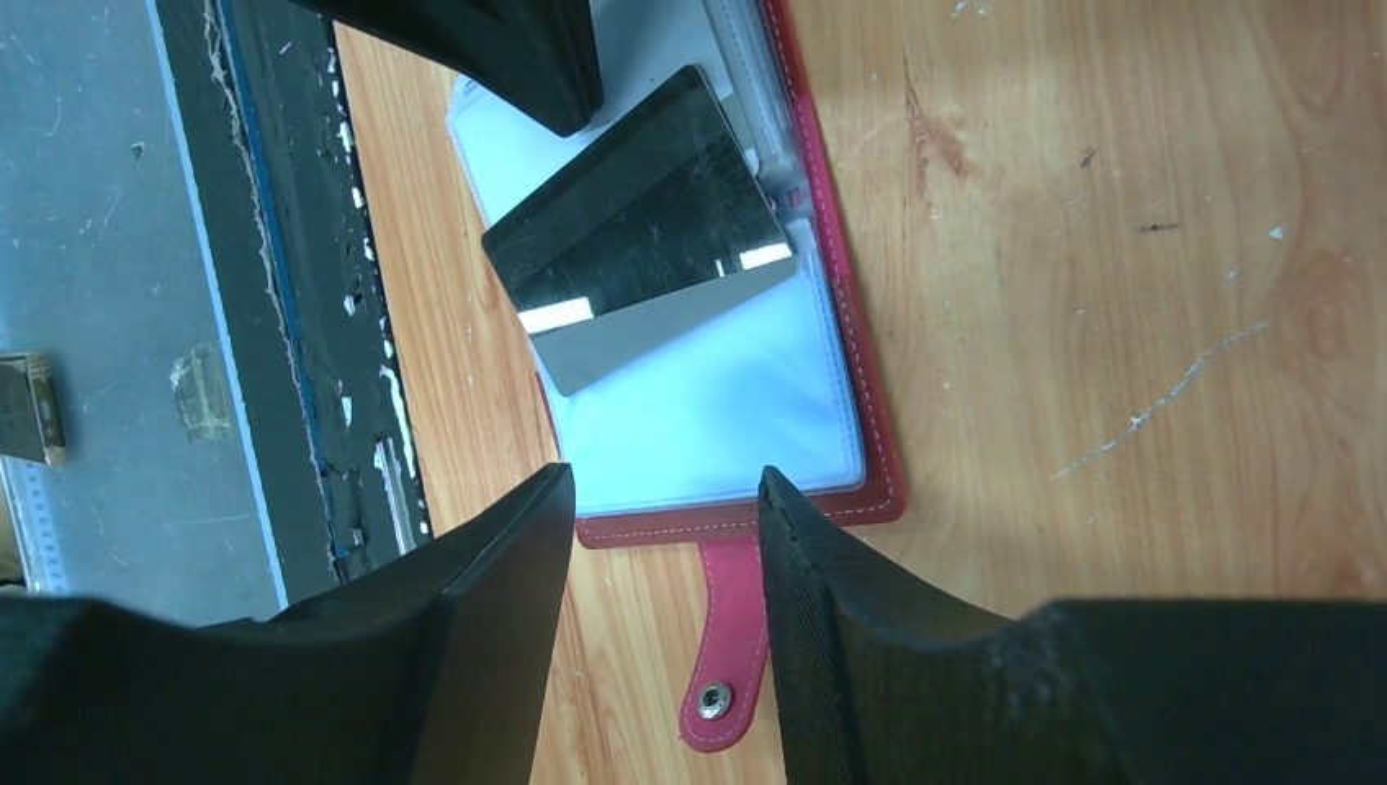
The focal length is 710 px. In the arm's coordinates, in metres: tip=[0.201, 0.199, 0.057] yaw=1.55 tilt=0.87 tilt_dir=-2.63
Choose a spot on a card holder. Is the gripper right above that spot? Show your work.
Card holder: pixel (704, 426)
Where the gripper would land: (728, 451)
Offset right in the image ≈ -0.007 m
Offset up in the image ≈ 0.005 m
Image right, in the arm's axes = (cos(yaw), sin(yaw)) = (cos(1.55), sin(1.55)) = (0.021, 1.000)
Image up, in the arm's axes = (-sin(yaw), cos(yaw)) = (-1.000, 0.021)
Move = offset right × image right + offset up × image up = -0.007 × (0.021, 1.000) + 0.005 × (-1.000, 0.021) = (-0.005, -0.007) m
Target = tip + move = (0.201, 0.199) + (-0.005, -0.007) = (0.196, 0.192) m
Distance to move = √((-0.005)² + (-0.007)²) = 0.009 m
Lined up (within 0.02 m)? 0.009 < 0.02, so yes
